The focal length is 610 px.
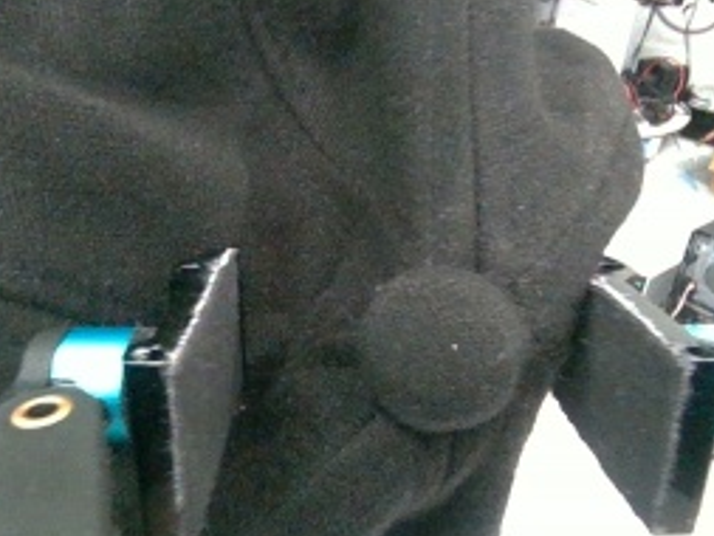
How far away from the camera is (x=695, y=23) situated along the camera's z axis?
2752 millimetres

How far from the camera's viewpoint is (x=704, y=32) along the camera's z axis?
9.013 ft

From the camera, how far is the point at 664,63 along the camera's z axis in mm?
2829

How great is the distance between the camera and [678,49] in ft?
9.269

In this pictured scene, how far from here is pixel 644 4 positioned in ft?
8.152

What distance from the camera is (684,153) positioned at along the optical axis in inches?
106.61

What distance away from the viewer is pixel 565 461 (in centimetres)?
49.8

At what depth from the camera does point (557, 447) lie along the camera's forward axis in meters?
0.512

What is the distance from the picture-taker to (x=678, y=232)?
2.099 meters
